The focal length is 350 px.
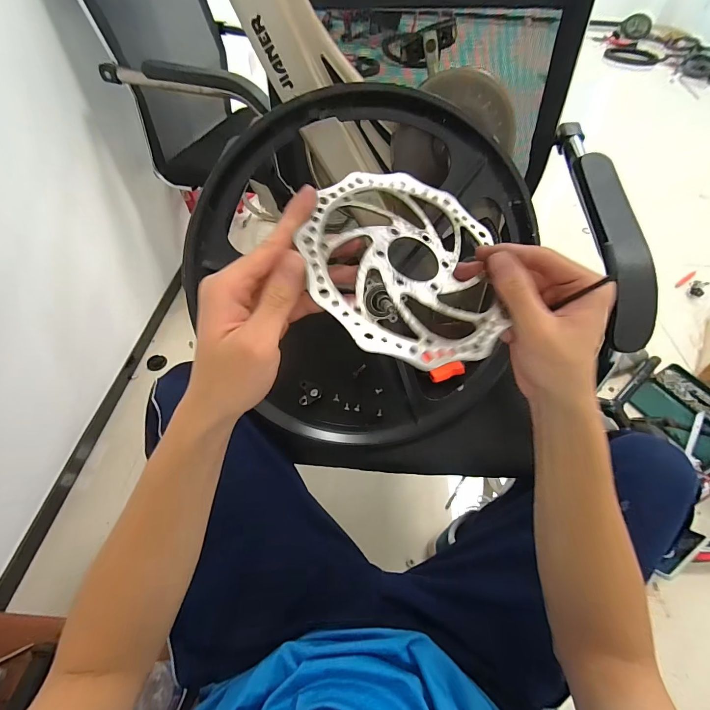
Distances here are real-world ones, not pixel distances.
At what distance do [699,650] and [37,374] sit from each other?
4.706 ft

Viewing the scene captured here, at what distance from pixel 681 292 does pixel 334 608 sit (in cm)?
169.1

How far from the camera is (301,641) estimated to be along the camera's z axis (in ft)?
1.22

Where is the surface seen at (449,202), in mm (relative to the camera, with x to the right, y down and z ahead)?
(73, -119, 276)

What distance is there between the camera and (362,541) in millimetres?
820

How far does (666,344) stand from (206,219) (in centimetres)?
141.4

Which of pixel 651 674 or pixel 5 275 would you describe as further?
pixel 5 275

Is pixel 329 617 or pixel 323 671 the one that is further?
pixel 329 617

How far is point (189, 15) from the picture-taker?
3.536 feet

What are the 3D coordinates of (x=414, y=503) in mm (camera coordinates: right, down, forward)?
(138, 344, 824)

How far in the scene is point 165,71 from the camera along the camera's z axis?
73.7 cm

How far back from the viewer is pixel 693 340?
4.014ft

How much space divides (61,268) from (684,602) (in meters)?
1.50

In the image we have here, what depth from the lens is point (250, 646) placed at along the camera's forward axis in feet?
1.24

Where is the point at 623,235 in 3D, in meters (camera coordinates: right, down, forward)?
(0.307, -0.136, 0.406)

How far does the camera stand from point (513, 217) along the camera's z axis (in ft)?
1.39

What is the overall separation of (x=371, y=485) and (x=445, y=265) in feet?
2.34

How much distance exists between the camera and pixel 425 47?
44.6 centimetres

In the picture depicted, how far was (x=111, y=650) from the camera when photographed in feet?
0.81

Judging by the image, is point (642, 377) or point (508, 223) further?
point (642, 377)

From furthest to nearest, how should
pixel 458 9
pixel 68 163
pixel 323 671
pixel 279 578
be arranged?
pixel 68 163 → pixel 458 9 → pixel 279 578 → pixel 323 671

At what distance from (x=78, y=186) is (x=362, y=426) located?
0.87 metres

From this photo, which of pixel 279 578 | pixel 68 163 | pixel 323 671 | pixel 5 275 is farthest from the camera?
pixel 68 163
